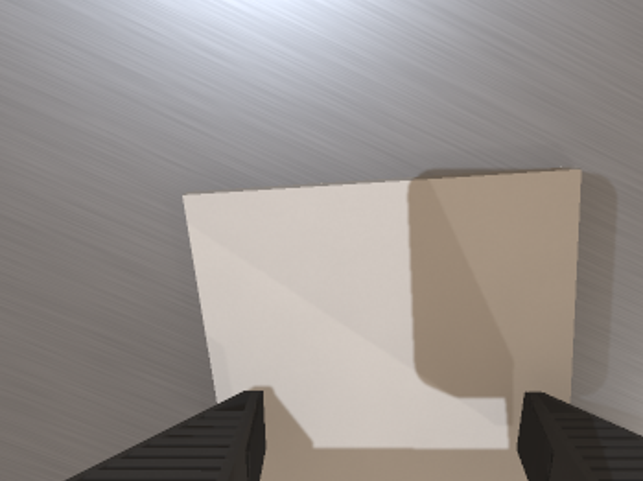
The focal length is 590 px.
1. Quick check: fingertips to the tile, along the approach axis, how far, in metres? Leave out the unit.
0.006
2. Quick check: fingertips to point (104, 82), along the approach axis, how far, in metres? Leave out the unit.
0.014
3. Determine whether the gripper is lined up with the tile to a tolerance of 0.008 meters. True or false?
false
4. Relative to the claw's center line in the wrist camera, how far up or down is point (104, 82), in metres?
up by 0.074
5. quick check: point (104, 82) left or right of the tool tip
left
